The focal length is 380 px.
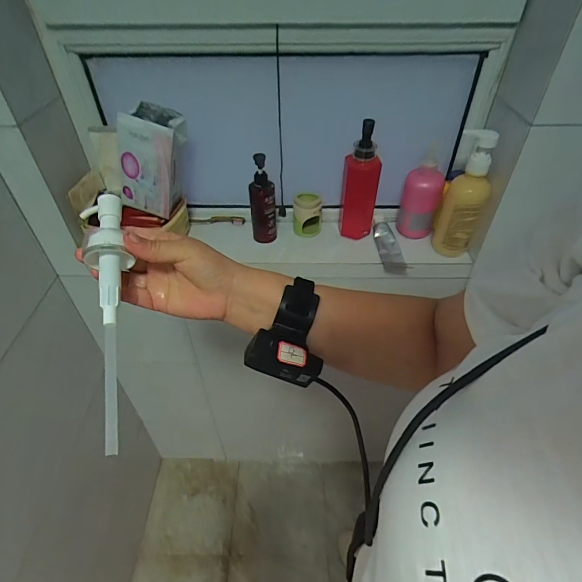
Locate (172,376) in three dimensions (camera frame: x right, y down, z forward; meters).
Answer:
(-0.312, 0.225, 1.008)

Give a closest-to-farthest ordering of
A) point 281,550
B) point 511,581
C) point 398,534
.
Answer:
point 511,581
point 398,534
point 281,550

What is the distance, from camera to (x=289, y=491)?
4.275 ft

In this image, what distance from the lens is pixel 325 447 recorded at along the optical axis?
1.349 metres

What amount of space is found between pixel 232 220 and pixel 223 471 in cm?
93.6

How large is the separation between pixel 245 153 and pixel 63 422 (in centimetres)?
78.9

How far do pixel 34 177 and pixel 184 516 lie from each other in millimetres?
1097

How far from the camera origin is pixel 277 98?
794 millimetres

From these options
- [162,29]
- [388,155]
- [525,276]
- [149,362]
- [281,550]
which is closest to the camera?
[525,276]

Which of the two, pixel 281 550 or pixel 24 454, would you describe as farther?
pixel 281 550

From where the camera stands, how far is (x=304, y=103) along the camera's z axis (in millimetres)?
795

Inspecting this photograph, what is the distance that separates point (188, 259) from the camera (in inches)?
13.76

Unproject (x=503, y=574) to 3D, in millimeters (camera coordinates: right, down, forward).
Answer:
(85, 114, 154)

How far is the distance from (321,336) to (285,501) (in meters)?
1.126

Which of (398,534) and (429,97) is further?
(429,97)

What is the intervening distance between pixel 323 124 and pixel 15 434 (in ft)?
2.783

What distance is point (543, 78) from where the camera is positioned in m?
0.632

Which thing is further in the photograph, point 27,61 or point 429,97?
point 429,97

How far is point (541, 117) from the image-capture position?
0.542 meters

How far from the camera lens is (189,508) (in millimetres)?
1256

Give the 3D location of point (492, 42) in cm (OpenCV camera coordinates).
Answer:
(31.3, -38.6, 59.5)

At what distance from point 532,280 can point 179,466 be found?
1393 millimetres

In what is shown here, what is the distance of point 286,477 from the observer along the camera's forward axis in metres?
1.338
